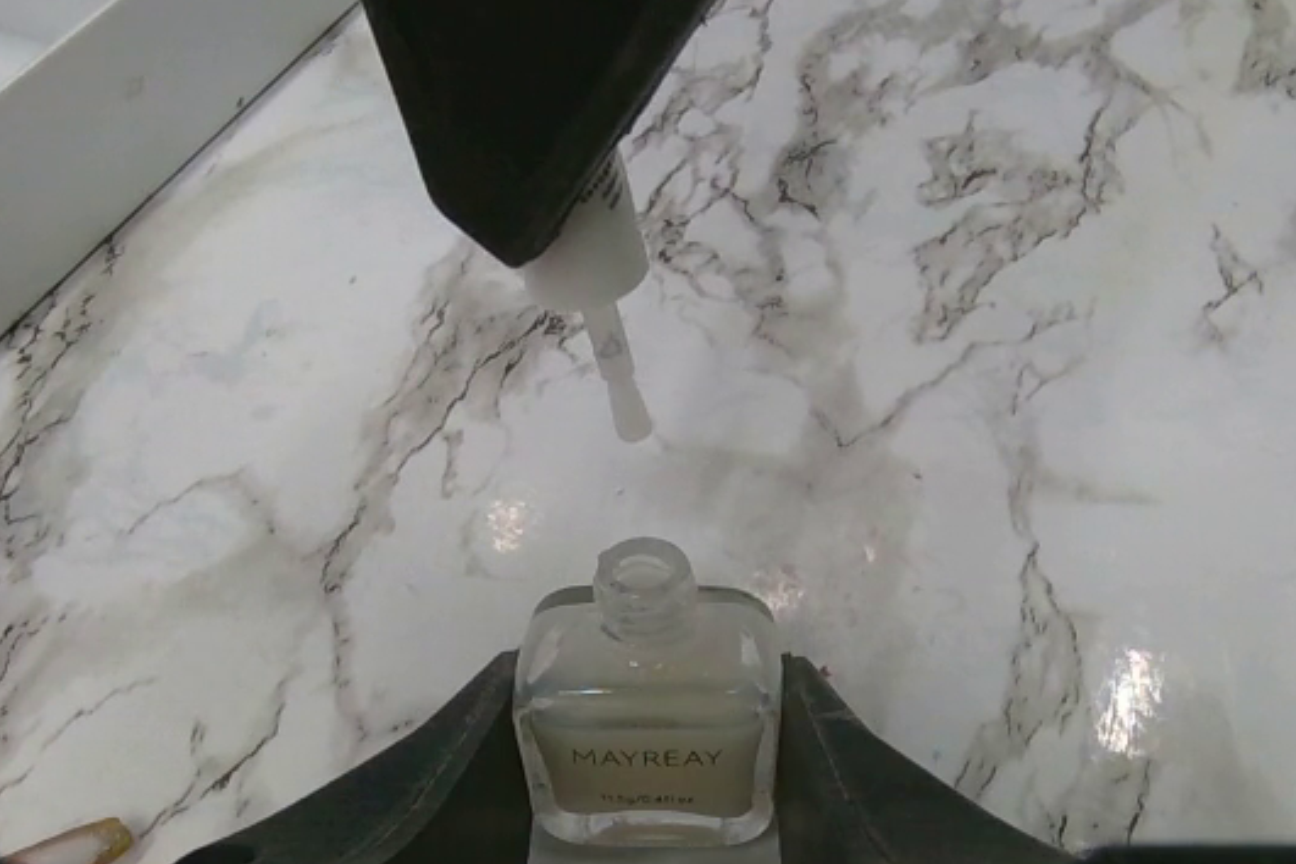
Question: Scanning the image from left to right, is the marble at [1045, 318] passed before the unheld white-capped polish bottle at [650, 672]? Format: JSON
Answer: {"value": "no"}

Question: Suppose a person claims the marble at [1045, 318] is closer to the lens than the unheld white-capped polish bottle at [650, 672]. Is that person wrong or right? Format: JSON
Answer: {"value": "wrong"}

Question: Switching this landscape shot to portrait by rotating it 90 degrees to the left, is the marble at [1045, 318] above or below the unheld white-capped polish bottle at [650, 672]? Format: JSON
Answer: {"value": "above"}

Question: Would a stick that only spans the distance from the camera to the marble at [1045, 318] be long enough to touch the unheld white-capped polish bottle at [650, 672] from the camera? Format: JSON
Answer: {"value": "yes"}

